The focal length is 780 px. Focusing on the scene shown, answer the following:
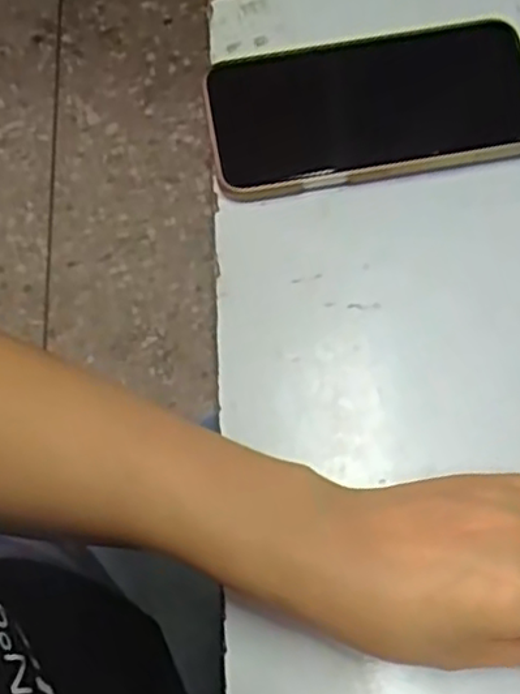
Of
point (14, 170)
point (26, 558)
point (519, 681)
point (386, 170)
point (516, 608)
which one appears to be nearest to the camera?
point (516, 608)

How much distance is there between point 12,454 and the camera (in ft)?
1.001

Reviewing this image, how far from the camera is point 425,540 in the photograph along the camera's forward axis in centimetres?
26.8

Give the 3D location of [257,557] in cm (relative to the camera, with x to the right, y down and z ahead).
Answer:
(-0.1, 7.5, 27.1)

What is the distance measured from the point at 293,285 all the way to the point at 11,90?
1.186m

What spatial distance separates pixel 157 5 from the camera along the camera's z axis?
4.802 ft

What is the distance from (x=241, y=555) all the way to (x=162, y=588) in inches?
9.98

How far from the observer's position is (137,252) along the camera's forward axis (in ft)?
4.238

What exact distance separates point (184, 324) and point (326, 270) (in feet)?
2.814

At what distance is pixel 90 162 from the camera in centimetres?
136.7

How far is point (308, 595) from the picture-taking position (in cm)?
26.7

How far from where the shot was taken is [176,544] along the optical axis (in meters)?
0.279

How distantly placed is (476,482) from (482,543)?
0.125 feet

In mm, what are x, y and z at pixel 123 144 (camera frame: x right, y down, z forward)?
(-221, -326, 1365)

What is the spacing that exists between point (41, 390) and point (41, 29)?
135.8 cm

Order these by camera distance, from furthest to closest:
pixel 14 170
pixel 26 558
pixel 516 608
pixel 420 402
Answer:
pixel 14 170, pixel 26 558, pixel 420 402, pixel 516 608

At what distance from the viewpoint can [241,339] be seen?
1.214 ft

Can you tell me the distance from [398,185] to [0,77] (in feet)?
4.123

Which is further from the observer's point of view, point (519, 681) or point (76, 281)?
point (76, 281)

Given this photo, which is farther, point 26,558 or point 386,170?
point 26,558

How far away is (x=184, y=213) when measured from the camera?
4.301 ft

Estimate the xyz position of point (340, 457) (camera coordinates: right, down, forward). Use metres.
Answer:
(0.036, 0.050, 0.345)
